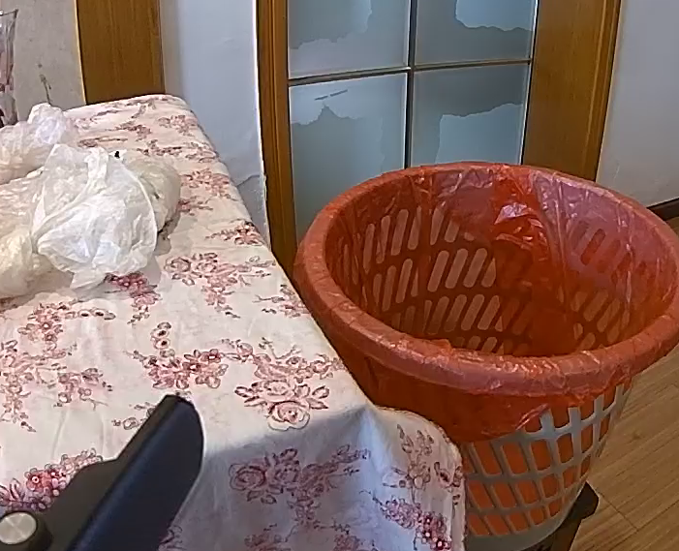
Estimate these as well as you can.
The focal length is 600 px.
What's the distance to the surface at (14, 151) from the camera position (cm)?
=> 48.7 cm.
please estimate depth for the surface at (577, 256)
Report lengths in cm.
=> 50.4 cm.
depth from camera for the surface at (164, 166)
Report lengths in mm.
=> 439 mm.
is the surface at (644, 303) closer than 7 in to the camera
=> Nope.
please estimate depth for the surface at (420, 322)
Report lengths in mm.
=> 578 mm.
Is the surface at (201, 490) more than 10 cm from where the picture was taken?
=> Yep.
